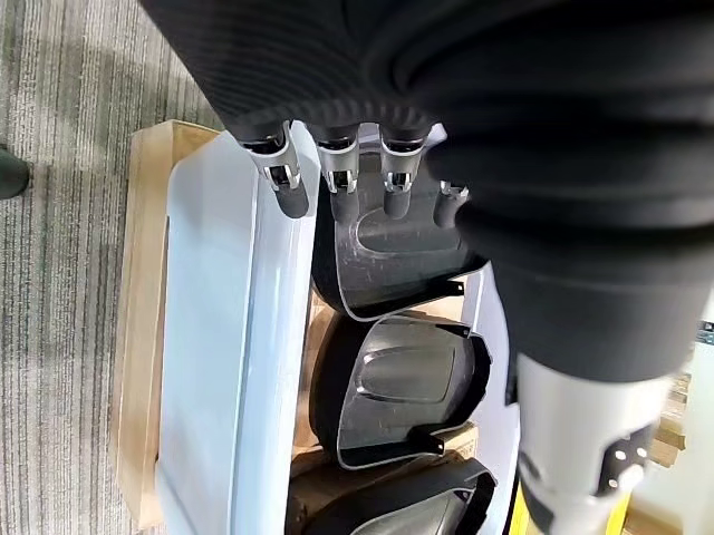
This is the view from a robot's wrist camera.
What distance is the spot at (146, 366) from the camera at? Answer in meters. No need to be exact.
Its depth is about 0.38 m.
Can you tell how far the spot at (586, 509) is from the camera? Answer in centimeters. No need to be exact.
Depth: 6 cm.
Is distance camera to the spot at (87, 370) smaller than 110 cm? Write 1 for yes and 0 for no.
1
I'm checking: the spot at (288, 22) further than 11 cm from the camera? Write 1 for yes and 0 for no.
0
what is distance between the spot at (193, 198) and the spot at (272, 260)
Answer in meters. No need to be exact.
I'd say 0.19 m.
